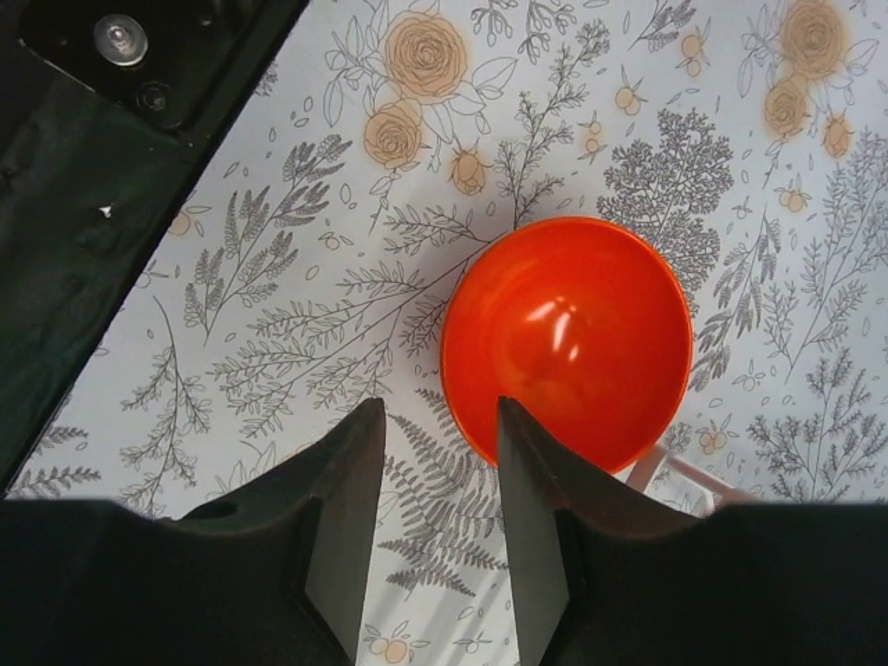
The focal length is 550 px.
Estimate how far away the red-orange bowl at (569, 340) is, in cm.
24.1
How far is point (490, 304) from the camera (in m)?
0.241
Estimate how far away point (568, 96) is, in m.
0.271
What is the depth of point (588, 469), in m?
0.094
